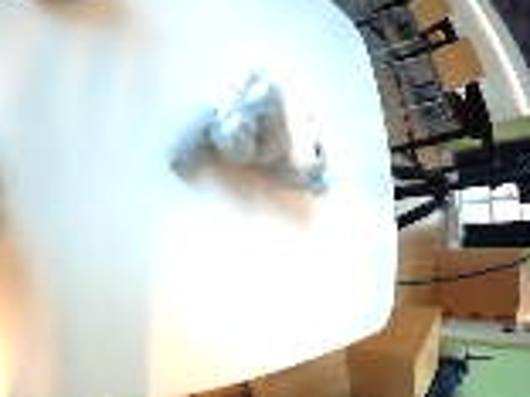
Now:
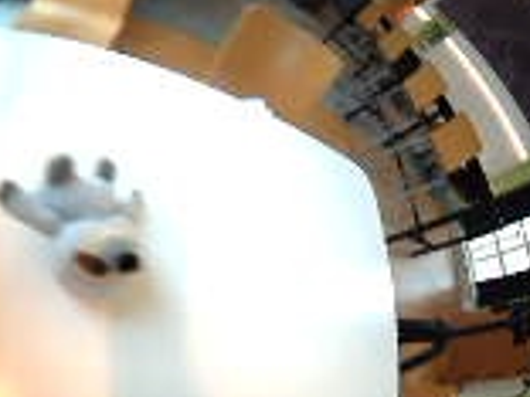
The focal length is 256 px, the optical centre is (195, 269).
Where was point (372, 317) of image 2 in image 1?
[364, 129]
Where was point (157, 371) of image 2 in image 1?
[102, 65]
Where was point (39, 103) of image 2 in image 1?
out of view
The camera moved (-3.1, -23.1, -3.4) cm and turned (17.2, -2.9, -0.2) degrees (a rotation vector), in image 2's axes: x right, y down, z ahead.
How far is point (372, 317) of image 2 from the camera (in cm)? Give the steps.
Match in image 1: (364, 129)
Lens distortion: too large to triangulate
Estimated depth: about 44.9 cm
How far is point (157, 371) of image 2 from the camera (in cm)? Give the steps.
Match in image 1: (102, 65)
Lens distortion: too large to triangulate
Estimated depth: about 26.4 cm
